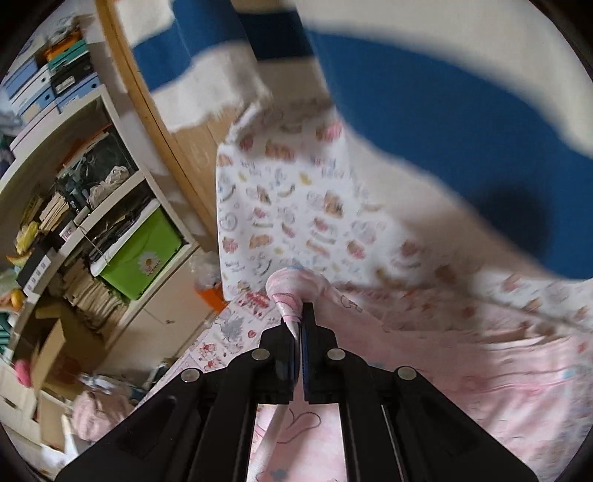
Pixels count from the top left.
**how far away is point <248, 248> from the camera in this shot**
395 millimeters

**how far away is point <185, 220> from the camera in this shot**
1011 millimeters

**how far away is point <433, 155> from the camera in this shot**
73 millimeters

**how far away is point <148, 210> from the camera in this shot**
814 millimeters

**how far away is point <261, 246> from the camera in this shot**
406 millimeters

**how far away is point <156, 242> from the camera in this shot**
889 millimeters

